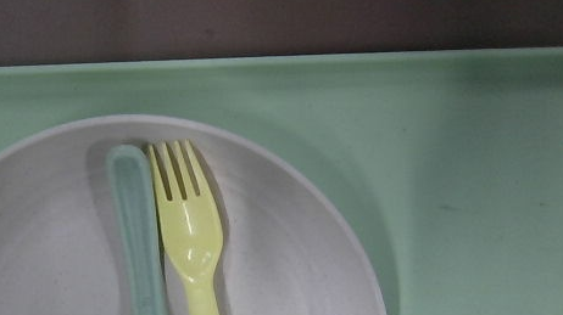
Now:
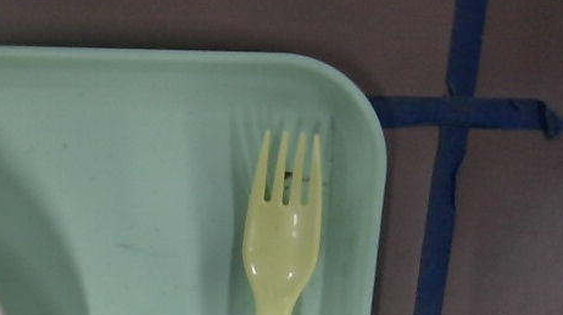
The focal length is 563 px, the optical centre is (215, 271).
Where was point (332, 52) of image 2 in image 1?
out of view
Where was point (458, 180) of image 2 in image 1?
out of view
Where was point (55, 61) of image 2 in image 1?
[403, 65]
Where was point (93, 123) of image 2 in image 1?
[425, 111]
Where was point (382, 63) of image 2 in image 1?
out of view
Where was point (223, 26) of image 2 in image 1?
[526, 31]
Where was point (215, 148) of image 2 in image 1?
[518, 126]
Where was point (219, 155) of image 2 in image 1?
[522, 130]
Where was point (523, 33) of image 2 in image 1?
out of view
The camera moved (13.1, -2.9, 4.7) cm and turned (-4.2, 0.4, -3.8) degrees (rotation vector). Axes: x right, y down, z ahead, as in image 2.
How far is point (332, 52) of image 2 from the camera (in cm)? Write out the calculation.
Same point in image 1: out of view, so can't triangulate
Depth ≈ 18.2 cm
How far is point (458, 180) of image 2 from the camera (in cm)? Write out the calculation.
Same point in image 1: out of view, so can't triangulate
Depth ≈ 19.3 cm
